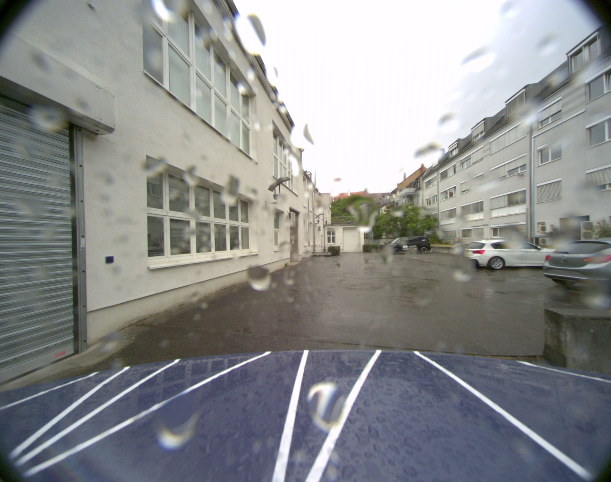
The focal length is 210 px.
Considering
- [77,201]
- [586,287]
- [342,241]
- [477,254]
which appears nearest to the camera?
[77,201]

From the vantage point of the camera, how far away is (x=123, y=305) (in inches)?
143

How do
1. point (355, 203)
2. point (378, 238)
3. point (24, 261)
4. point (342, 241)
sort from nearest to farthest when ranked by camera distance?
1. point (24, 261)
2. point (342, 241)
3. point (378, 238)
4. point (355, 203)

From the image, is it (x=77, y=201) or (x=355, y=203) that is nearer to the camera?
(x=77, y=201)

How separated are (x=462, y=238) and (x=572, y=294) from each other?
26.3 m

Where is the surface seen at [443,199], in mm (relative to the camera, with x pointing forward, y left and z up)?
(33708, -21518, 6896)

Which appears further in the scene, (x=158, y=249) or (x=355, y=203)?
(x=355, y=203)

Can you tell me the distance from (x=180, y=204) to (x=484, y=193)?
98.3 ft

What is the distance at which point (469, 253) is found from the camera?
35.8 feet

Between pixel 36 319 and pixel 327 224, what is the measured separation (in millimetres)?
30066

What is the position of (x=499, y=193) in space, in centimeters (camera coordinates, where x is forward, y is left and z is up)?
(2211, -1985, 516)

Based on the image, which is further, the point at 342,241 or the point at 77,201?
the point at 342,241

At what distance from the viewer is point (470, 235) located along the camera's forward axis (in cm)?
2906

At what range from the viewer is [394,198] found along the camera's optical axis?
56.9 metres

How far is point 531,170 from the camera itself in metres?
18.5

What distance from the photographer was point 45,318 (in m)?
2.72

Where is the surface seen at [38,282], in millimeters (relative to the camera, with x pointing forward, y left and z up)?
(2651, 3311, -477)

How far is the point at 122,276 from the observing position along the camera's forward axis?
3636mm

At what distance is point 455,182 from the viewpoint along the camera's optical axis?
29771 millimetres

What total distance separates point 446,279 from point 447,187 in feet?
95.4

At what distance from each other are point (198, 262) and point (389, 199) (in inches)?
2195

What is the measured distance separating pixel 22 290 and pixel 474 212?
36.9 m

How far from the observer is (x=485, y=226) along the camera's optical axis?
79.5 feet
